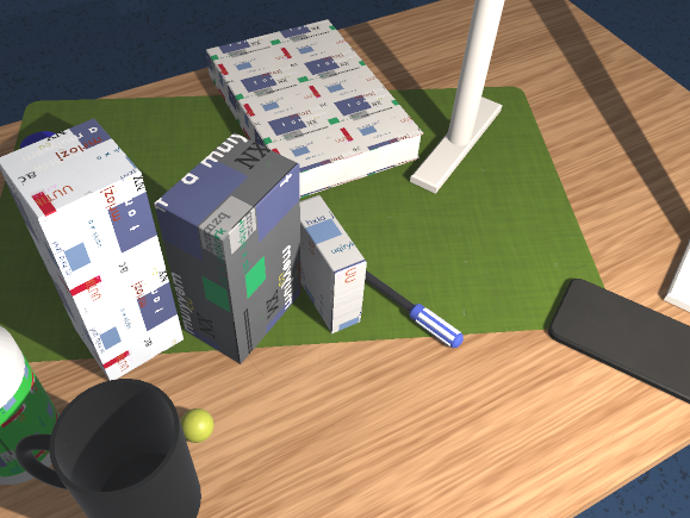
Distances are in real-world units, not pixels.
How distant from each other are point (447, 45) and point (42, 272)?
551 mm

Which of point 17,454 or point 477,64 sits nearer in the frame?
point 17,454

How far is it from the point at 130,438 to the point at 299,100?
40.1 centimetres

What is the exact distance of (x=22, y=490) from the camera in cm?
51.2

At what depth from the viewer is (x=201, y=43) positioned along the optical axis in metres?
1.951

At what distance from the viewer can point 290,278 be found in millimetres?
592

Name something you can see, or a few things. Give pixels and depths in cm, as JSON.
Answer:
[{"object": "phone", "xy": [647, 345], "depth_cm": 60.4}, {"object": "box", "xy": [330, 266], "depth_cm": 54.5}, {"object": "book", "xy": [314, 105], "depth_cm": 74.4}]

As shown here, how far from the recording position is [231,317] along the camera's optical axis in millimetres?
531

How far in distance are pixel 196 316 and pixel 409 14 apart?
0.553 meters

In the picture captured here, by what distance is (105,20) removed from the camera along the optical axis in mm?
2000

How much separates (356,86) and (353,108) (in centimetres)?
3.9

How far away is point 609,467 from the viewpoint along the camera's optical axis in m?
0.542

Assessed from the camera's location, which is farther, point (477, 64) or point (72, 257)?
point (477, 64)

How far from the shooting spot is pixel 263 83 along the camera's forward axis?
0.764 m

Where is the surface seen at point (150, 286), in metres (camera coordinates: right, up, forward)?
(-0.145, -0.020, 0.522)

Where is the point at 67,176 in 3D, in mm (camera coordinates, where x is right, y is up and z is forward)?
(-173, 51, 437)

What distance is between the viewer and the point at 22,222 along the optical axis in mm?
672
